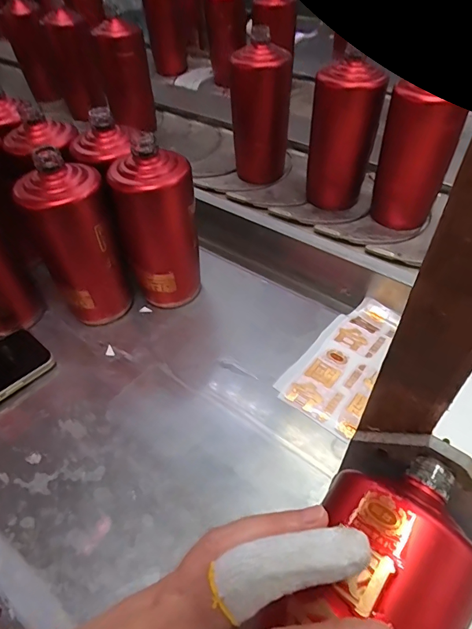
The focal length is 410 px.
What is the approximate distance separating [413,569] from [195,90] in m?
1.019

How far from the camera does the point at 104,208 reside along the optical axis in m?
0.404

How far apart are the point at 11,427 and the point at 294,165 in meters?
0.553

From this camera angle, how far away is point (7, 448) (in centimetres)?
38.8

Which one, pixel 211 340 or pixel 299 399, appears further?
pixel 211 340

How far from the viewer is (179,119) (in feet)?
2.737

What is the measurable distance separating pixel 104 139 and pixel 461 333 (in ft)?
1.370

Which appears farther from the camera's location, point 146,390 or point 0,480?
point 146,390

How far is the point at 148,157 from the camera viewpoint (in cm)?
39.9

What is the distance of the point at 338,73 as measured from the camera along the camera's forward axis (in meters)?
0.483

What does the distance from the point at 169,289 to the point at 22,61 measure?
0.666 m

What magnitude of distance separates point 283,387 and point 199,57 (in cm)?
103.4

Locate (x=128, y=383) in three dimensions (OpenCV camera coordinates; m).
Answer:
(-0.113, 0.073, 0.434)

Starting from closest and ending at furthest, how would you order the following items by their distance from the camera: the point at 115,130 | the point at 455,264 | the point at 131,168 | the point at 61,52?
the point at 455,264 → the point at 131,168 → the point at 115,130 → the point at 61,52

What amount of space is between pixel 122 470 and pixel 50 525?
68mm

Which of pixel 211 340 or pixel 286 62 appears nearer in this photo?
pixel 211 340

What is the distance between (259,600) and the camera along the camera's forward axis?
165 mm

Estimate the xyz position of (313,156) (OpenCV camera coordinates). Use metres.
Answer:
(0.106, -0.216, 0.559)

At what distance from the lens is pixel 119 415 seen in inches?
16.05

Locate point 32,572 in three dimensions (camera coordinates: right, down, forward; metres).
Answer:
(-0.155, 0.196, 0.312)

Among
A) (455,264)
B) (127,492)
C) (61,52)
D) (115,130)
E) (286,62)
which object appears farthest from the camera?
(61,52)

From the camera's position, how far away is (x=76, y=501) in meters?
0.349

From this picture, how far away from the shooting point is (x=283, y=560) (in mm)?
167
